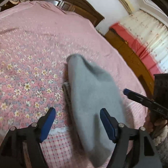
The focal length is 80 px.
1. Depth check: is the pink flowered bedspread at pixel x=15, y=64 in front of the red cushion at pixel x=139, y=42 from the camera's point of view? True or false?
true
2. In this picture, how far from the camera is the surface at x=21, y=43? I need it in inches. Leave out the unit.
5.5
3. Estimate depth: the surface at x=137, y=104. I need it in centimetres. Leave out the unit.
38.3
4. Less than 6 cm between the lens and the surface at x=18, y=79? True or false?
false
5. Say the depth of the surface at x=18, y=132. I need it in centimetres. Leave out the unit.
4.8
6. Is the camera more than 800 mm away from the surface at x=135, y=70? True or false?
true
